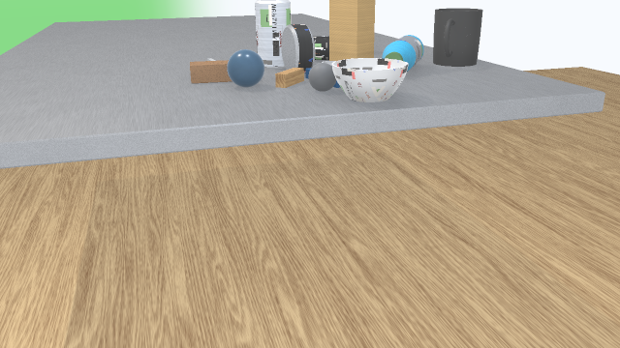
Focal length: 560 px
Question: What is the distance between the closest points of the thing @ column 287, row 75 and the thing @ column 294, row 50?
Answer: 0.024m

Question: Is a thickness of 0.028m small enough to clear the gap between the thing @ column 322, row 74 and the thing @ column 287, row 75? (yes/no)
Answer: yes

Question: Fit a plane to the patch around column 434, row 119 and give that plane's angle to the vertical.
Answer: 0°

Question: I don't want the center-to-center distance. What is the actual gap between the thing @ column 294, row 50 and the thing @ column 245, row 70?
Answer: 0.078m

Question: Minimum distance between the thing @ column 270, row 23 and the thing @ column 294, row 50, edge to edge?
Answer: 0.017m

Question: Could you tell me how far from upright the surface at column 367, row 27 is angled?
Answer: 0°

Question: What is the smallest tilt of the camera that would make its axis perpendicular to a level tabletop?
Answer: 70°

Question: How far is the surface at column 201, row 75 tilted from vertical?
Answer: 0°

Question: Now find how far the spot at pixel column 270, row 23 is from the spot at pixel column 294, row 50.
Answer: 0.100m

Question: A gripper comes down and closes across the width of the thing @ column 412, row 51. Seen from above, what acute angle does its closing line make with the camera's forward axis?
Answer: 70°

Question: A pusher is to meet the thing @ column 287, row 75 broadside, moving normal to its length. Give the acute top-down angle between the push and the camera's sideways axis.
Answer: 27°

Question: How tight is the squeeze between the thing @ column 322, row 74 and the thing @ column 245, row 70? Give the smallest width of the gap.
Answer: 0.076m

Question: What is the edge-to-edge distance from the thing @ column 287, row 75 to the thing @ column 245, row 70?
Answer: 0.018m

